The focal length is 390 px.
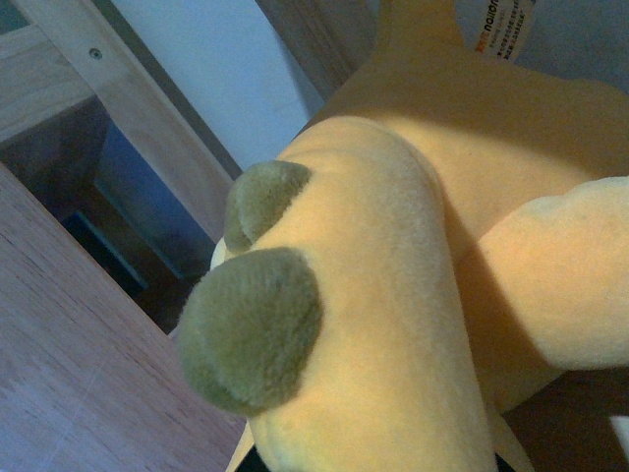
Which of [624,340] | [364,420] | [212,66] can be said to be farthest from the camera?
[212,66]

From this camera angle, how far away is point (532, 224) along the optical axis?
0.331 feet

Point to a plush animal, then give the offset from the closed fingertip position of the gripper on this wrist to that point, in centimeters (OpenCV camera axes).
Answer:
[394, 324], offset (0.4, -1.0, -4.1)

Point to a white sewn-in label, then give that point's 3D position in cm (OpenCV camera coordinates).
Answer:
[503,22], at (7.9, -9.2, 16.3)

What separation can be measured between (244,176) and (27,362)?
12.4 centimetres

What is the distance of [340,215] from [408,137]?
57mm

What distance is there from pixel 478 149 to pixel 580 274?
44 mm

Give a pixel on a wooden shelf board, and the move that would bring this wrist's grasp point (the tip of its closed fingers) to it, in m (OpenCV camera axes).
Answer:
(69, 355), offset (-0.098, 0.020, 0.043)

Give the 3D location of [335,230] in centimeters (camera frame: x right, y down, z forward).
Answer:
(0.3, -0.2, 6.4)

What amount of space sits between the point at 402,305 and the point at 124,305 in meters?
0.129

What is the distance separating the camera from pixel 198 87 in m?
0.440

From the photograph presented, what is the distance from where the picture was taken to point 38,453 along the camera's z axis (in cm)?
13.6

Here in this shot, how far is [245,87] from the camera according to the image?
40.5cm

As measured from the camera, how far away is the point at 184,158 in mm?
448

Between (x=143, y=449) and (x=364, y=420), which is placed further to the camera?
(x=143, y=449)

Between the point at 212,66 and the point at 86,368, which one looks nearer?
the point at 86,368

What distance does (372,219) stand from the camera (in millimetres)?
68

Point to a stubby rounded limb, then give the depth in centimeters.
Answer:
[559,284], 9.5 centimeters

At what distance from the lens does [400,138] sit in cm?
10.9

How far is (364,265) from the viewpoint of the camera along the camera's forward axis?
0.204ft

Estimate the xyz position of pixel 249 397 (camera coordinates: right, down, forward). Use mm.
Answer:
(-9, 22, 53)
